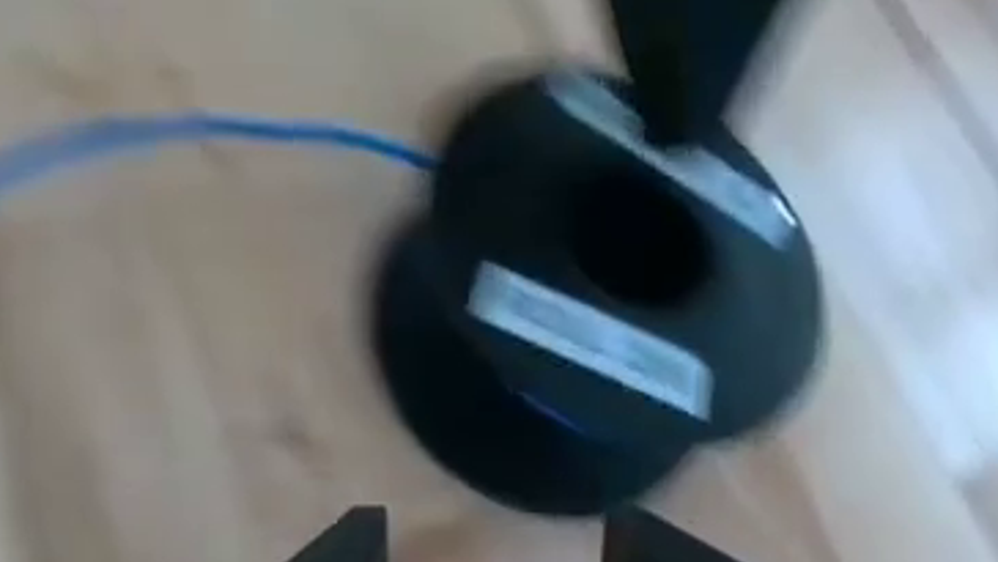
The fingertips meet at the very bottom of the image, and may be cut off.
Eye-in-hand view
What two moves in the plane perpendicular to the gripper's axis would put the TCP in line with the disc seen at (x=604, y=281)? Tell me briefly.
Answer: The gripper should go 1.4 cm right and 2.8 cm up.
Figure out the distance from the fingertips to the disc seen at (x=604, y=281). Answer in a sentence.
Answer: Measured from the fingertips, the disc seen at (x=604, y=281) is 3.9 cm away.
